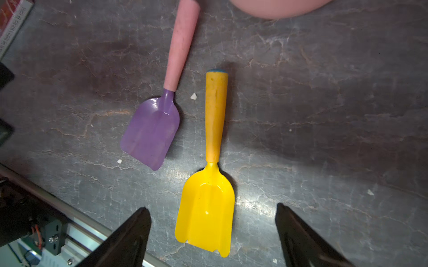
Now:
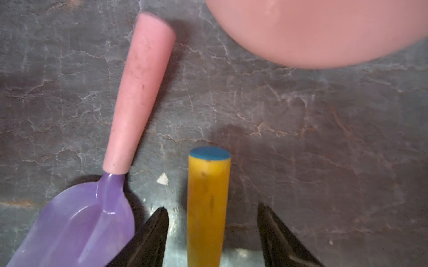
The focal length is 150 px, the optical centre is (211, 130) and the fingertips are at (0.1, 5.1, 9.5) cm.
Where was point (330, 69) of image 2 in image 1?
[300, 16]
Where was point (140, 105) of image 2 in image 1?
[181, 50]
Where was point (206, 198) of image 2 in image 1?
[213, 92]
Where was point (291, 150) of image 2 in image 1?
[270, 75]
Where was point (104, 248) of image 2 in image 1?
[165, 131]
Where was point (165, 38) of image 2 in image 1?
[195, 8]
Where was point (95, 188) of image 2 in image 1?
[159, 100]
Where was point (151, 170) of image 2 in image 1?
[187, 91]
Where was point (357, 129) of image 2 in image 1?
[316, 59]
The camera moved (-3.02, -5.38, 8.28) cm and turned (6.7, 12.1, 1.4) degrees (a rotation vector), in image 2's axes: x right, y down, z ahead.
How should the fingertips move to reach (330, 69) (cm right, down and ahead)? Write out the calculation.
Same point in image 1: (300, 16)
Lens distortion: small
Without the rotation = (300, 16) rotated by (-6.7, -12.1, -1.4) degrees = (255, 48)
Shift in x = 255 - 330 = -75 px
Pixels from centre = 255 - 211 = 44 px
Depth = (focal length · move right - pixels from centre · move ahead) / shift = (150 · (-3.02) - 44 · 8.28) / (-75) = (-453 - 364.32) / (-75) = -817.32 / (-75) = 10.9 cm
Right of the camera ≈ 8.7 cm
Down from the camera ≈ -4.1 cm
Offset = (right, down, depth) - fingertips = (8.7, -4.1, 10.9) - (0.1, 5.1, 9.5) = (8.6, -9.2, 1.4) cm
Between the fingers? no
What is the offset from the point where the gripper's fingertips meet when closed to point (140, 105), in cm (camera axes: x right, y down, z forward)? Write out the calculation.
Same point in image 1: (181, 50)
Lens distortion: small, but non-square pixels can throw off triangulation
Depth by eye ≈ 9.9 cm
Right of the camera ≈ -4.7 cm
Down from the camera ≈ -1.5 cm
Offset = (right, down, depth) - fingertips = (-4.7, -1.5, 9.9) - (0.1, 5.1, 9.5) = (-4.8, -6.6, 0.4) cm
Between the fingers? no
